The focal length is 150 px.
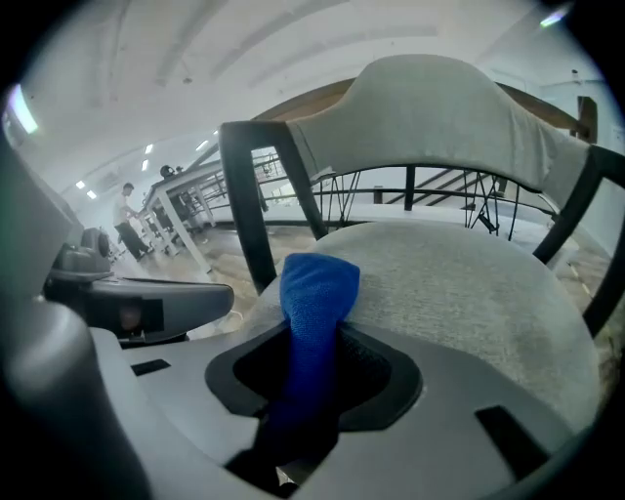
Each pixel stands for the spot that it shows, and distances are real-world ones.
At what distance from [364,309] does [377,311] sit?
0.011 meters

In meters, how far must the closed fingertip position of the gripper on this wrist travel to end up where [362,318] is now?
0.047

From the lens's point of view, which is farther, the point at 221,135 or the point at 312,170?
the point at 312,170

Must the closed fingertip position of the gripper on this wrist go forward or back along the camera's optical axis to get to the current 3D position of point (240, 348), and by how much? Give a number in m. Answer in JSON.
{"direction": "back", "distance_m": 0.046}

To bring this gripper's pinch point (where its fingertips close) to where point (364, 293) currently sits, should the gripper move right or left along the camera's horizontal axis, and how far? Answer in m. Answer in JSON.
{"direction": "right", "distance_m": 0.055}

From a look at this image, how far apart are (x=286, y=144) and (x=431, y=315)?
0.861ft

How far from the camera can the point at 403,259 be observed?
161mm

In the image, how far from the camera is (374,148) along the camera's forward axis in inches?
9.89

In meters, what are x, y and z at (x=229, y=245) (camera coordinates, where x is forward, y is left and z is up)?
(1.345, 0.835, 0.043)

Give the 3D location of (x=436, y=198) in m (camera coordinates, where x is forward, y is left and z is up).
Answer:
(1.794, -1.833, 0.771)

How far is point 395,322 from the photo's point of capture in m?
0.102

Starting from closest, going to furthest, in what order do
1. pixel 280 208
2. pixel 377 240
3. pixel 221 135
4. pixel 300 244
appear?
pixel 221 135 → pixel 377 240 → pixel 300 244 → pixel 280 208

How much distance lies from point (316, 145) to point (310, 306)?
24.3 centimetres

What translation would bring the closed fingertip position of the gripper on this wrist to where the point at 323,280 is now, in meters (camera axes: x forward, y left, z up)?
(0.004, -0.014, 0.030)

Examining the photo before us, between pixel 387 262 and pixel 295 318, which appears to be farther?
pixel 387 262

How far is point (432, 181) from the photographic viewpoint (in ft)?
5.644

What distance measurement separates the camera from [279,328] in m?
0.084

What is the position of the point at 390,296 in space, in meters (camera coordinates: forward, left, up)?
(0.124, -0.070, -0.043)

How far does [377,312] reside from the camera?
113 mm

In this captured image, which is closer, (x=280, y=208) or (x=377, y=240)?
(x=377, y=240)

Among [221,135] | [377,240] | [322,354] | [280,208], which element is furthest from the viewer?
[280,208]

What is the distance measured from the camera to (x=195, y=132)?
2600mm

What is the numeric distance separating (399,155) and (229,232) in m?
1.825

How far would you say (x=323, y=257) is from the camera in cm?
12.8

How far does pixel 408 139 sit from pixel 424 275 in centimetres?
27.9

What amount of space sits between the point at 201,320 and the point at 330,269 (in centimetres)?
10.6

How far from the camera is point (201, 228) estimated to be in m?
2.111
